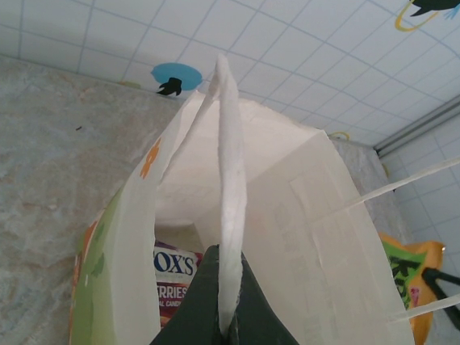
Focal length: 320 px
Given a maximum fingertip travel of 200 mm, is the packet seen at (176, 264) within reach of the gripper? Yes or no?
no

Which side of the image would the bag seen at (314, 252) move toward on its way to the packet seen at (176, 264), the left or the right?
left

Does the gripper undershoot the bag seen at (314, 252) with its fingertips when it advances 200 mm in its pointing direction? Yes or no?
no

